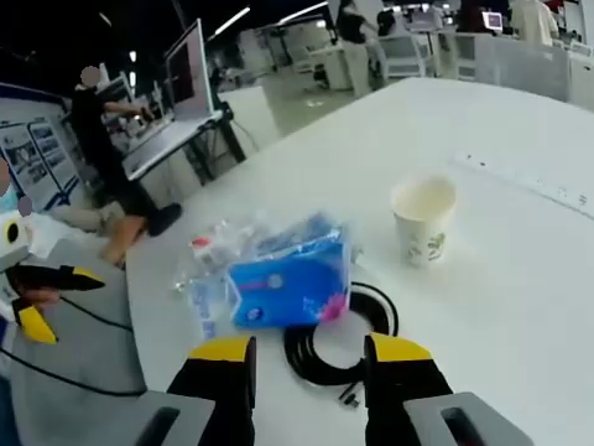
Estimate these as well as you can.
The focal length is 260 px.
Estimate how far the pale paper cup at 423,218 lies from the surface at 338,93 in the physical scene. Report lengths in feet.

about 14.2 feet

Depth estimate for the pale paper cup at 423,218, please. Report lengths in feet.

about 0.7 feet

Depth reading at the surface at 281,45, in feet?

about 14.3 feet

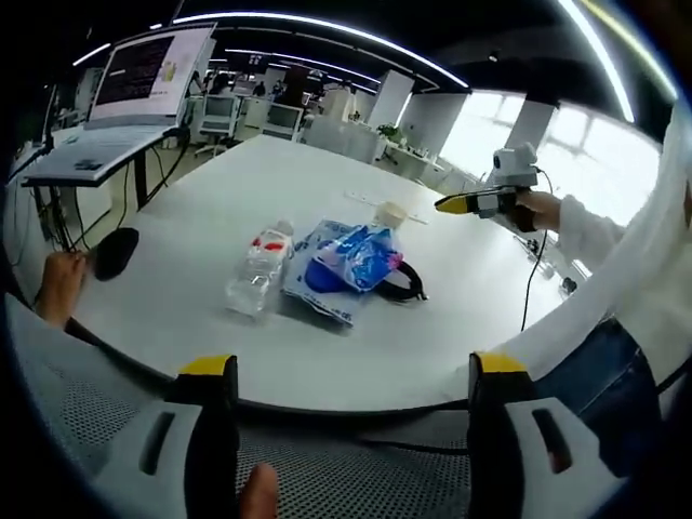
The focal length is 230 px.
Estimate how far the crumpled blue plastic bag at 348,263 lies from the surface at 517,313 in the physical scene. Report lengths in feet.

about 1.7 feet

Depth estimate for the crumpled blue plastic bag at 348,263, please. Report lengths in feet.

about 1.1 feet

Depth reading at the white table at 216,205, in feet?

about 1.3 feet

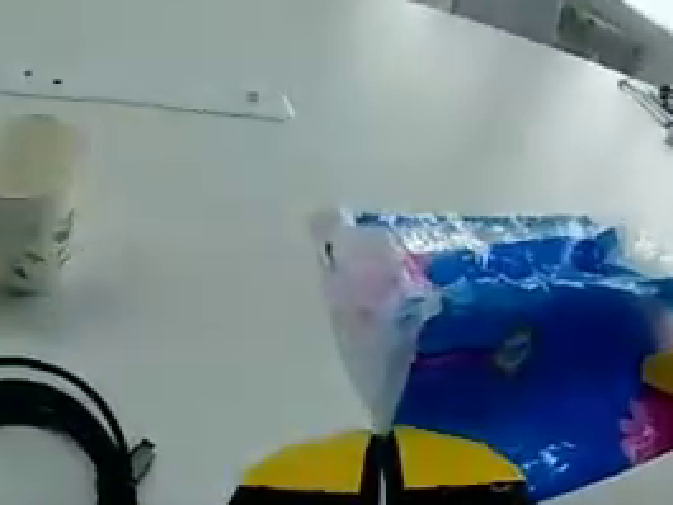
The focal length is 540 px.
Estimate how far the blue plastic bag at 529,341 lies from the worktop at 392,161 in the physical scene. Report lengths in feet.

about 1.3 feet

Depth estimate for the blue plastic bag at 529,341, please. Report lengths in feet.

about 0.5 feet

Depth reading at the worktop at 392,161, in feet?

about 1.7 feet

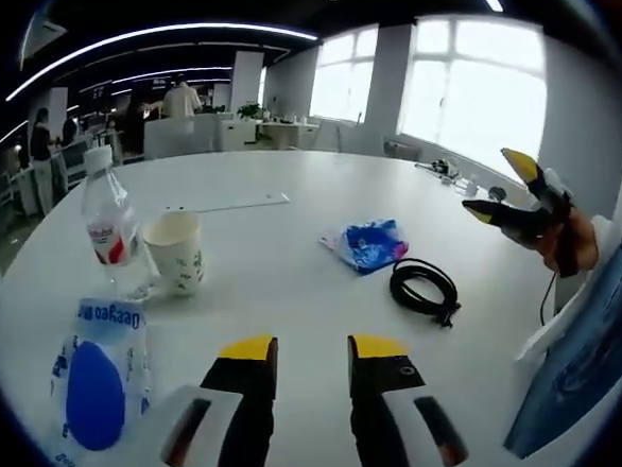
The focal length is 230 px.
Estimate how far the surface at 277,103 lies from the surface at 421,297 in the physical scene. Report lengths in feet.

about 20.5 feet

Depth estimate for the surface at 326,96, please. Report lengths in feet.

about 11.9 feet

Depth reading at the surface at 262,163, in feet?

about 2.5 feet

